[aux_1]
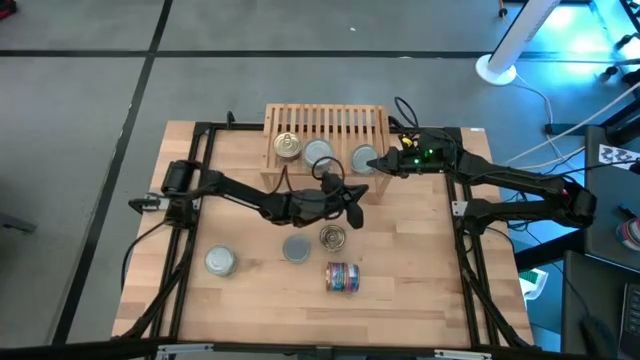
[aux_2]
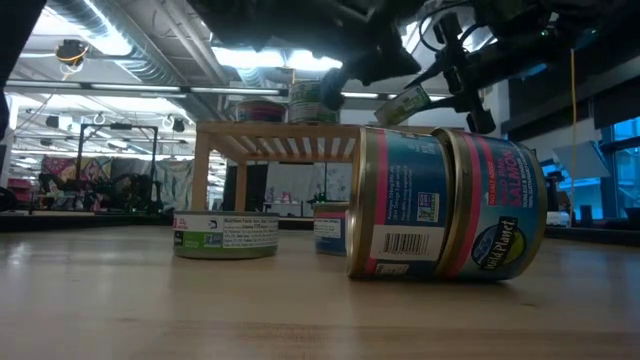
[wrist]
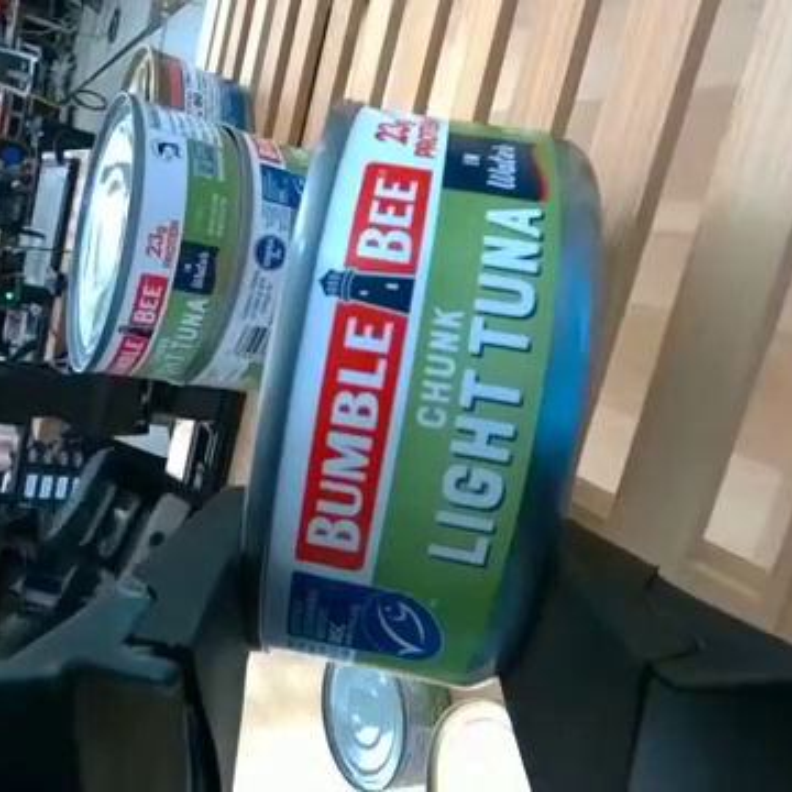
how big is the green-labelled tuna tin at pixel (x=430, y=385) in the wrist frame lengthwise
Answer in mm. 67 millimeters
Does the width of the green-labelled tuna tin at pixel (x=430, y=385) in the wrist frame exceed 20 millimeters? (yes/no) yes
